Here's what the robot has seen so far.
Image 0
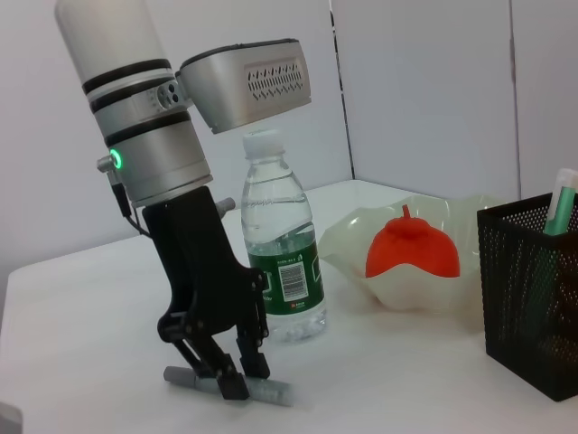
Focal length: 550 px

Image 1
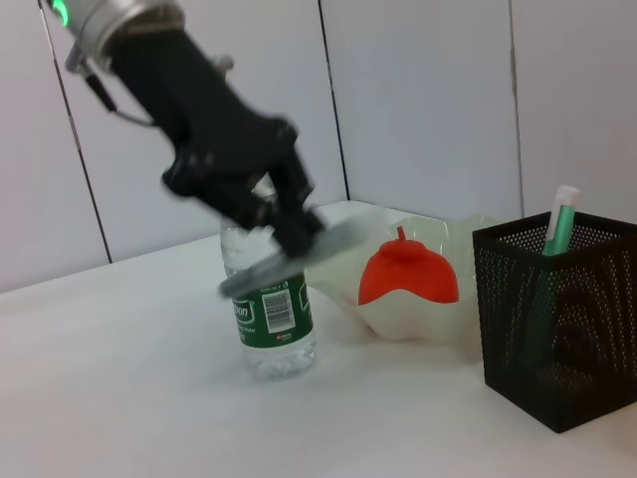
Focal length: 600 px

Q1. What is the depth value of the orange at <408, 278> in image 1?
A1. 0.500 m, roughly.

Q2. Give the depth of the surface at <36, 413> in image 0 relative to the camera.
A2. About 0.425 m from the camera.

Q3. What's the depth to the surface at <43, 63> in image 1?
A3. It's 0.811 m away.

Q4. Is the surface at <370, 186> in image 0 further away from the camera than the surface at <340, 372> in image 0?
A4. Yes.

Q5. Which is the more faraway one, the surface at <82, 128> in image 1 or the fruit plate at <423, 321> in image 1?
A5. The surface at <82, 128> in image 1, by depth.

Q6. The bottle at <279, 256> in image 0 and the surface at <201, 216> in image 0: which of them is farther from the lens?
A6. The bottle at <279, 256> in image 0 is deeper.

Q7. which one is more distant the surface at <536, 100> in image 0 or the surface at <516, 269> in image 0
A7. The surface at <536, 100> in image 0 is the farther one.

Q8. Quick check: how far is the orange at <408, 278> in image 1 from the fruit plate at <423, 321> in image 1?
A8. Just about 0.054 m.

